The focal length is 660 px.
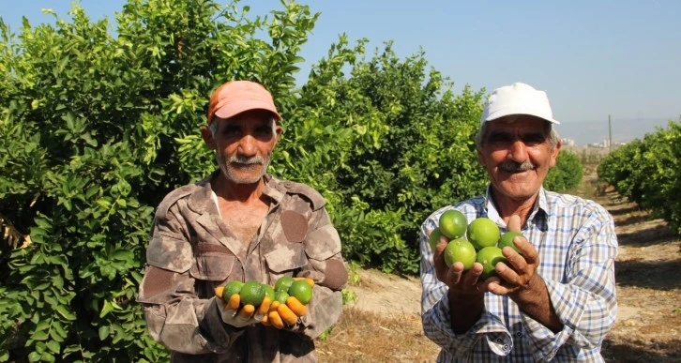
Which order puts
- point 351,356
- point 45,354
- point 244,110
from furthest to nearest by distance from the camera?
point 351,356 → point 45,354 → point 244,110

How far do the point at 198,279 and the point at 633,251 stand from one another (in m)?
18.5

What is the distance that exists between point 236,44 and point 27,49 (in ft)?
5.39

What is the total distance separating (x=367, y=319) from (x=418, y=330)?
75 centimetres

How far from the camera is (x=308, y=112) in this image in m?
4.77

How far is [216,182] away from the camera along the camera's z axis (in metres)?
2.82

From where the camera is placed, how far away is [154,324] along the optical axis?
248 centimetres

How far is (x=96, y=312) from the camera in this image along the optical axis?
439cm

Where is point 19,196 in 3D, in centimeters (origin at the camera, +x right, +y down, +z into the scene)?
(-214, 10, 439)

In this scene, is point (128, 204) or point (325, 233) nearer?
point (325, 233)

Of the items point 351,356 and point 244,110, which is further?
point 351,356

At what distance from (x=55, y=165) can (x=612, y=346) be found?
7.41 metres

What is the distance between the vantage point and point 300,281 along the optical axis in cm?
237

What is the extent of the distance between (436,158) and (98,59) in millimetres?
8079

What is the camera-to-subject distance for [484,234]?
2201 mm

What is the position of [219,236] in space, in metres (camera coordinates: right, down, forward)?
(-0.47, 0.22, 2.59)

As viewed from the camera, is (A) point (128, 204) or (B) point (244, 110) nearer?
(B) point (244, 110)

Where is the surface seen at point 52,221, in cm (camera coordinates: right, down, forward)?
(-180, 25, 412)

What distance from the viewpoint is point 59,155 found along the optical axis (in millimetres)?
4488

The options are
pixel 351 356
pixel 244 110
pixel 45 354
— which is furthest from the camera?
pixel 351 356

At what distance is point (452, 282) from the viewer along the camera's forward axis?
81.9 inches

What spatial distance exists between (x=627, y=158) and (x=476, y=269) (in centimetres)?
3222

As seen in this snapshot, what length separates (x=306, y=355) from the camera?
2.61 m
